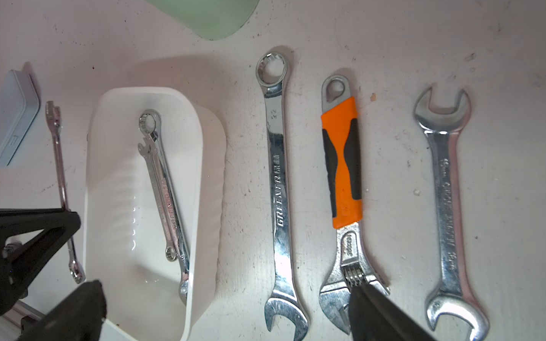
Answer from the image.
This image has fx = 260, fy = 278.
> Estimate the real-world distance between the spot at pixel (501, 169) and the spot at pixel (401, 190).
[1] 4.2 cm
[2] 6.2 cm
2
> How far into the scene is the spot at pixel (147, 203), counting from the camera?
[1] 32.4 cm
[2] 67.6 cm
1
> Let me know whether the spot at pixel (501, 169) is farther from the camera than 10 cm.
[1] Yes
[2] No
1
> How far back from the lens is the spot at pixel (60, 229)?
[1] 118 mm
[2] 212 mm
2
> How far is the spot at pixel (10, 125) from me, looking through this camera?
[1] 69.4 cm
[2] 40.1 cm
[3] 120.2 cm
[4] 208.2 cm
2
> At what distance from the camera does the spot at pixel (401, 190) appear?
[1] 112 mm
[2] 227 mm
2
